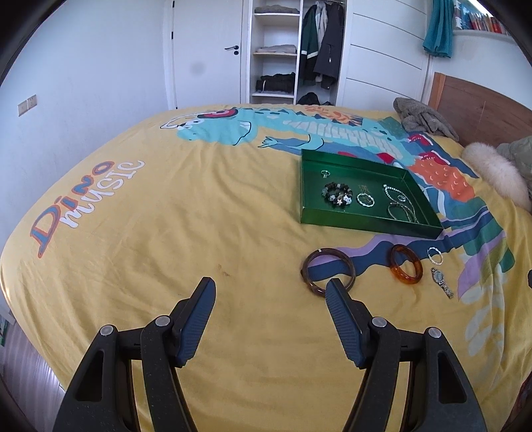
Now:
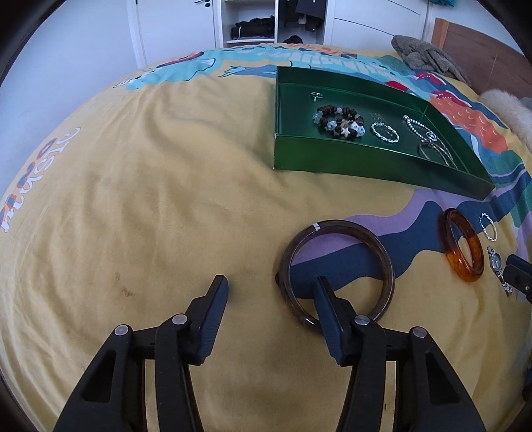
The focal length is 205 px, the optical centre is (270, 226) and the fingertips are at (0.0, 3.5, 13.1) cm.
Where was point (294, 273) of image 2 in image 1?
[309, 270]
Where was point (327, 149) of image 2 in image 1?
[327, 214]
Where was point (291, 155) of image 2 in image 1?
[309, 216]
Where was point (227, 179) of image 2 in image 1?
[276, 225]
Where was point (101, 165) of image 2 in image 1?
[184, 202]
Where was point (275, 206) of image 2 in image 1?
[300, 241]
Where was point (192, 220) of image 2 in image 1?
[260, 244]
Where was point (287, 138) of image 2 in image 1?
[307, 209]
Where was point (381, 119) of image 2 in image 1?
[365, 190]
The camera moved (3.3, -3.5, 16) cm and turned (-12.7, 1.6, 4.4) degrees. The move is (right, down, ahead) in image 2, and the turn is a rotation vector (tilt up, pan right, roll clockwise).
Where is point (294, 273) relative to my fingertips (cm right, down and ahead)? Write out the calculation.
In image 1: (309, 270)
Lens distortion: small
With the camera's turn undone = (309, 270) rotated by (12.7, -1.6, -4.4) degrees = (304, 221)
Shift in y = 221 − 273 = -52 px
Pixels from centre = 221 − 226 = -5 px
Depth = (focal length × move down − pixels from centre × move ahead) / shift = (205 × (-3.5) − (-5) × 16) / (-52) = (-717.5 − (-80)) / (-52) = -637.5 / (-52) = 12.3 cm
Right of the camera = (x − centre x) × depth / focal length = (294 − 270) × 12.3 / 205 = 1.4 cm
Down from the camera = (y − centre y) × depth / focal length = (273 − 226) × 12.3 / 205 = 2.8 cm
Offset = (right, down, depth) − fingertips = (1.4, 2.8, 12.3) − (0.0, 3.5, 13.1) = (1.4, -0.7, -0.8) cm
Between the fingers? yes
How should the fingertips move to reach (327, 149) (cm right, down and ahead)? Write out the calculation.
In image 1: (327, 214)
Lens distortion: too large to triangulate
Depth by eye ≈ 14.6 cm
Right of the camera ≈ 4.4 cm
Down from the camera ≈ -6.0 cm
Offset = (right, down, depth) − fingertips = (4.4, -6.0, 14.6) − (0.0, 3.5, 13.1) = (4.4, -9.5, 1.5) cm
Between the fingers? no
